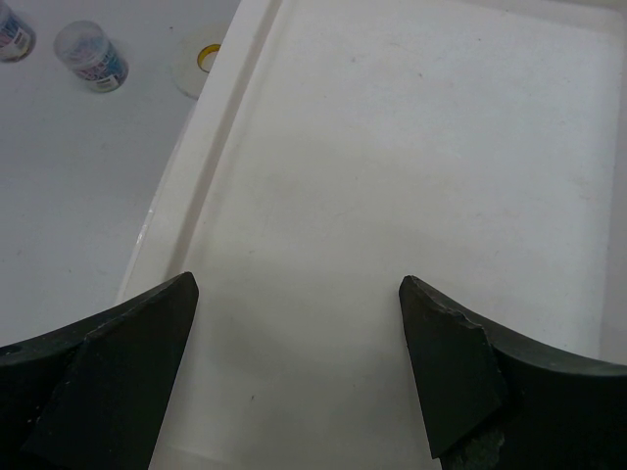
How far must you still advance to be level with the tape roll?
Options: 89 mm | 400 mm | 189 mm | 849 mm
400 mm
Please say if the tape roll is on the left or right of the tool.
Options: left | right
left
